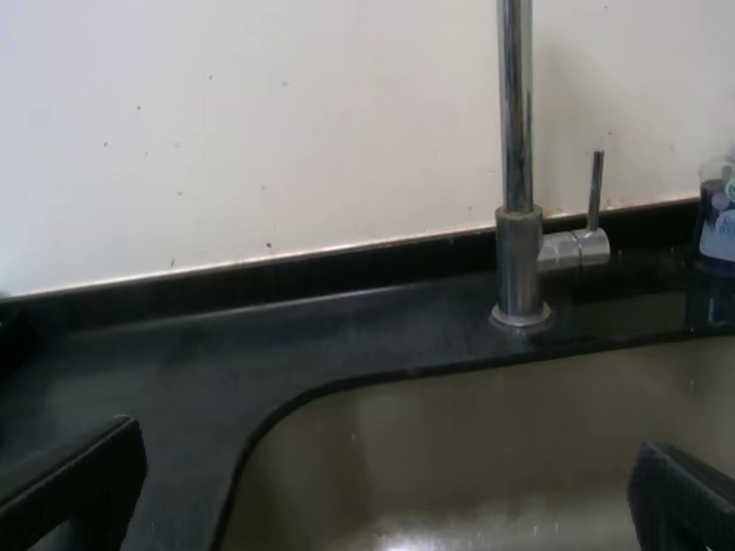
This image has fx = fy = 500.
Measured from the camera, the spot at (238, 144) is 473 millimetres away.
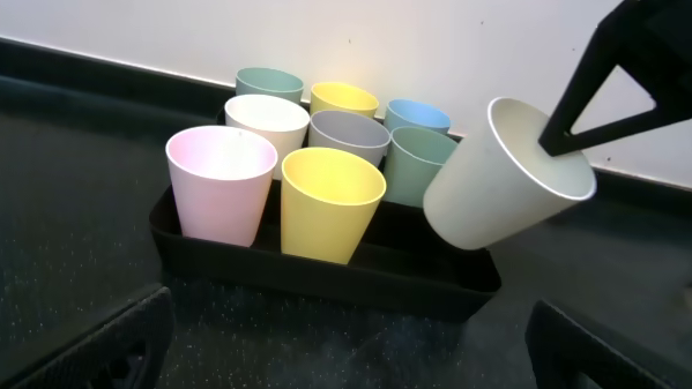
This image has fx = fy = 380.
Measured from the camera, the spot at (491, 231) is 230 millimetres away.
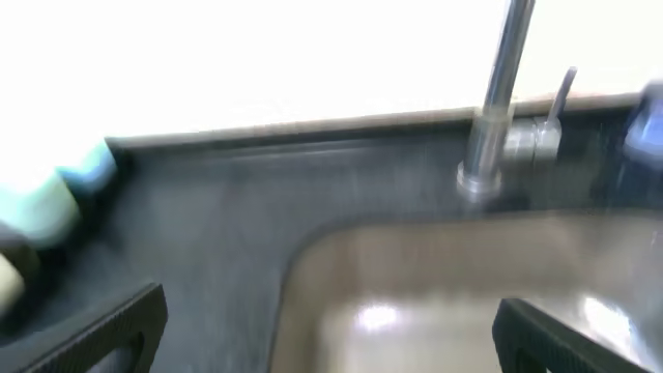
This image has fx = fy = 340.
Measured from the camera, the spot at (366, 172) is 446 millimetres away.
